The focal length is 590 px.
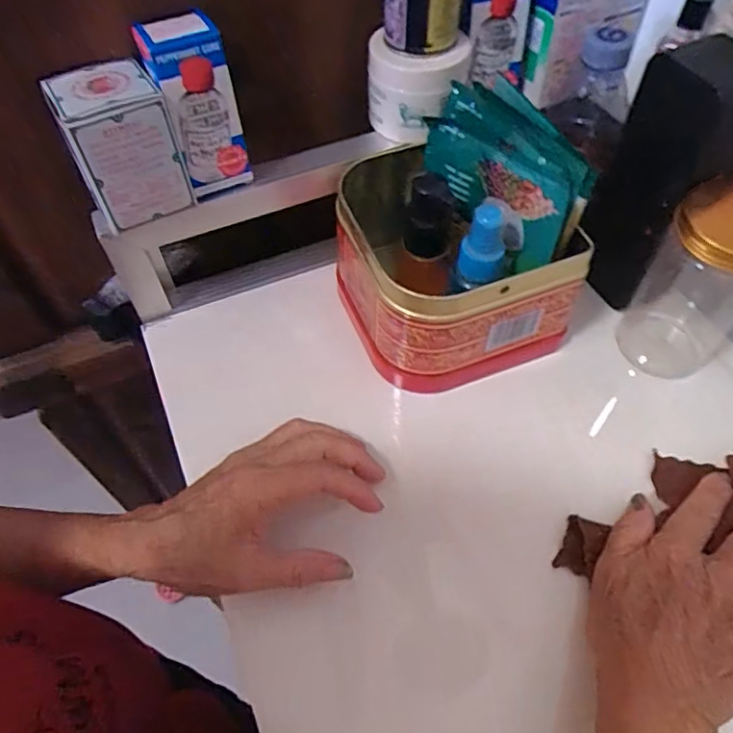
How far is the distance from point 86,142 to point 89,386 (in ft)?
0.922

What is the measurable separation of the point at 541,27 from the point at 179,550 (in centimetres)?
41.5

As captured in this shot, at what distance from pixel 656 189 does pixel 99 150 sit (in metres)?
0.346

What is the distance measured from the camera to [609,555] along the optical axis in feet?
1.074

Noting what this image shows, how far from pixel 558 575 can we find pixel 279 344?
0.913 ft

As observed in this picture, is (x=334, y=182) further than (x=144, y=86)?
Yes

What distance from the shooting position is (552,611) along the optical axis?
1.106 ft

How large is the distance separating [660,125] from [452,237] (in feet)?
0.475

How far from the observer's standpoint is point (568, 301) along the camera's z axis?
1.280ft

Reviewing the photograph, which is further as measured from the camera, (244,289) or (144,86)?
(244,289)

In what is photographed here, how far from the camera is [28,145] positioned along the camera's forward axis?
382mm

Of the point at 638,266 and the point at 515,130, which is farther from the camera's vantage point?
the point at 638,266

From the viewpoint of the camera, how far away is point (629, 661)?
277 millimetres

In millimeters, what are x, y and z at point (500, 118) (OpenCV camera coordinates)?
(86, -159, 377)

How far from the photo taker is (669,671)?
26.8cm

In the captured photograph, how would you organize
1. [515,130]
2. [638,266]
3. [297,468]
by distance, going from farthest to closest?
[638,266] → [515,130] → [297,468]

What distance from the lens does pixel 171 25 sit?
352 millimetres

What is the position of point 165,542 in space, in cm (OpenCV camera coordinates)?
(-10.7, 9.3, 31.3)

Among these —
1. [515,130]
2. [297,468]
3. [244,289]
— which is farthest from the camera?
[244,289]

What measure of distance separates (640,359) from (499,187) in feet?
0.574

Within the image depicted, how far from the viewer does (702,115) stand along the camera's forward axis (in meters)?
0.350

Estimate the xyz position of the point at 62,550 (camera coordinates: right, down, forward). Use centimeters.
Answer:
(-17.0, 10.3, 33.0)

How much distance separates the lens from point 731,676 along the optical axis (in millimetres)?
282
